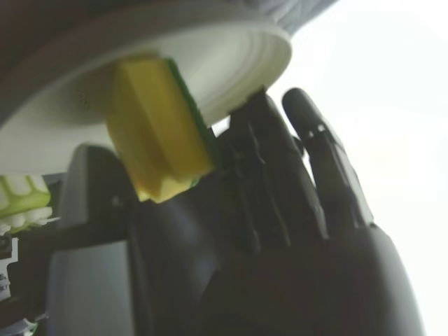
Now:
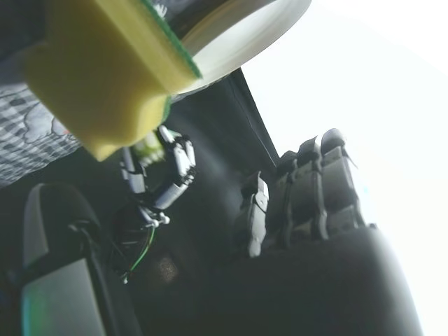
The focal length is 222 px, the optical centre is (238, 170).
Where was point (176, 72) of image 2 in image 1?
moved
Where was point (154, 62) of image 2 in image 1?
moved
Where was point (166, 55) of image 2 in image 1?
moved
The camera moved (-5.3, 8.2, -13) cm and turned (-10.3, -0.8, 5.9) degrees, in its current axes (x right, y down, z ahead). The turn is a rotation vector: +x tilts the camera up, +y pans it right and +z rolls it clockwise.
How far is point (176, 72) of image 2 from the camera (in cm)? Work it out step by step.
In image 1: it moved, so can't triangulate
Estimated depth: about 9.5 cm
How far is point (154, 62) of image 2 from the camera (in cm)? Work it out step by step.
In image 1: it moved, so can't triangulate
Estimated depth: about 9.1 cm
